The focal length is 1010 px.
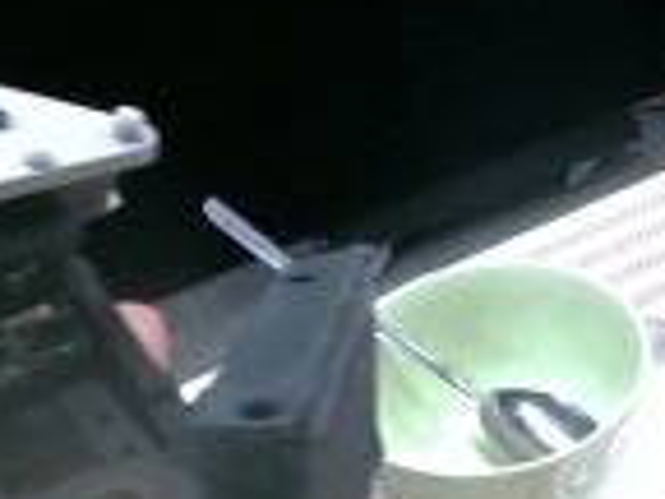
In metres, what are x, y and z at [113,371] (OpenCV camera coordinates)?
(-0.047, 0.027, 0.232)

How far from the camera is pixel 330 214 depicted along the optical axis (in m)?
1.510

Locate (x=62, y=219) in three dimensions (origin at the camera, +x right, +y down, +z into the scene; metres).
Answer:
(-0.051, -0.006, 0.205)

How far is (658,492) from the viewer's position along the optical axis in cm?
38.2

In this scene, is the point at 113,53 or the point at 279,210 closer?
the point at 113,53

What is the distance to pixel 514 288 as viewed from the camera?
412 millimetres

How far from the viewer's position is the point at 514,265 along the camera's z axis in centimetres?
41.2

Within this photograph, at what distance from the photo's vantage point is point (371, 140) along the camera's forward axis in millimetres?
1480

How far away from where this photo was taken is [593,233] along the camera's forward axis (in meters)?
0.541

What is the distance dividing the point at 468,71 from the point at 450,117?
0.247 ft

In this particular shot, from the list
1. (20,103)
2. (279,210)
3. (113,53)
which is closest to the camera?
(20,103)

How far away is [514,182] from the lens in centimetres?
163.6

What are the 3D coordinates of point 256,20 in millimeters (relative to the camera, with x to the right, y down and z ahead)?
(-91, -291, 1310)

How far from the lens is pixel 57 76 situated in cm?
123.6

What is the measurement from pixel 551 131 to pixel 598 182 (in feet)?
0.448

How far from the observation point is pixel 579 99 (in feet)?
5.316

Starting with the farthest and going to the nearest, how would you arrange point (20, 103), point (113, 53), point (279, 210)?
1. point (279, 210)
2. point (113, 53)
3. point (20, 103)

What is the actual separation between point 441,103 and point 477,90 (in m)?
0.065

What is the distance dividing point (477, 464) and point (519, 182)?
1276 mm

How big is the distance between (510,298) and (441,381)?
45 mm

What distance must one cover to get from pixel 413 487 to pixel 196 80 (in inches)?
40.83

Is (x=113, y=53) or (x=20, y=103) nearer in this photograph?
(x=20, y=103)
